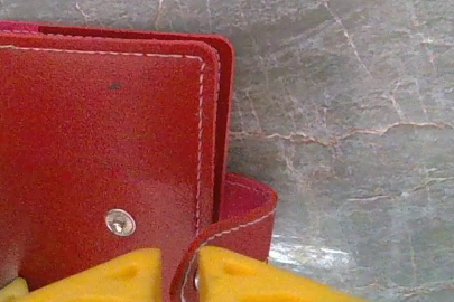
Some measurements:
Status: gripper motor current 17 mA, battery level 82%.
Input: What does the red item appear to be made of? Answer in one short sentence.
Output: It seems to be made of leather or imitation leather.
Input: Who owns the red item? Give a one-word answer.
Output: Unknown
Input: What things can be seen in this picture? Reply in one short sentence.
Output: A red wallet-like item with a snap strap lies on a grey veined surface, with yellow gripper fingers at the bottom edge.
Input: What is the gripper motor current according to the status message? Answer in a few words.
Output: It is 17 mA.
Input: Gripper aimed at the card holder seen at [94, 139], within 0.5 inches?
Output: No
